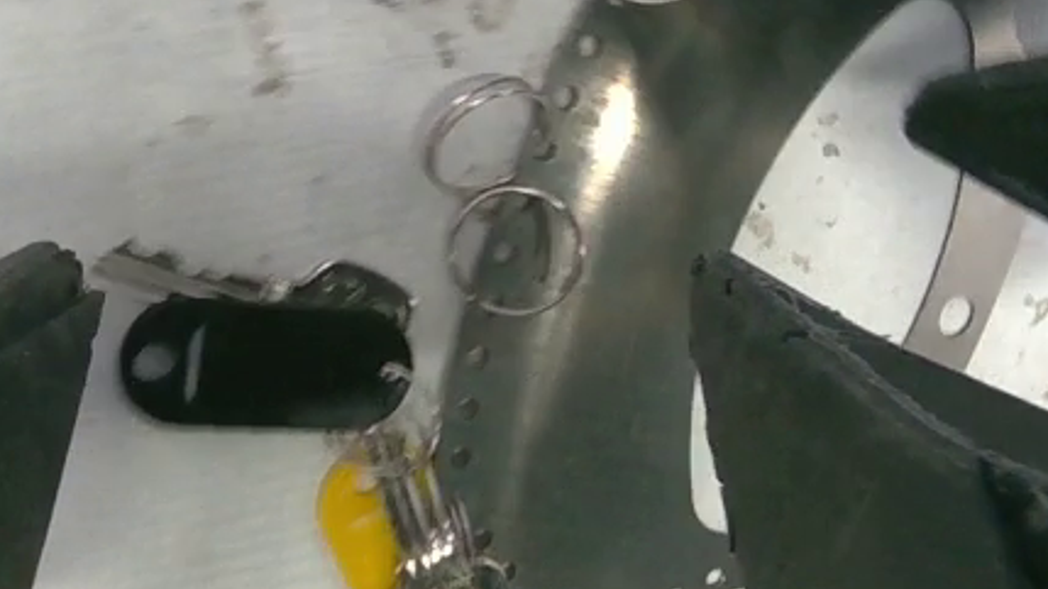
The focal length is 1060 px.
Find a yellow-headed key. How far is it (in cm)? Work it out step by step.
Position in the image: (367, 531)
Edge pixels: (347, 586), (460, 523)
Size in pixels = sqrt((460 - 347)^2 + (586 - 523)^2) = 129 px
Actual size ≈ 2.3 cm
Distance = focal length * actual size / size in pixels = 1060 * 2.3 / 129 = 18.9 cm
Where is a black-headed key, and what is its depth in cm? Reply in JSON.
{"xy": [272, 365], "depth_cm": 17.3}
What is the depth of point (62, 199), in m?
0.161
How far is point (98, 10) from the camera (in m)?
0.157
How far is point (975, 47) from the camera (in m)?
0.208
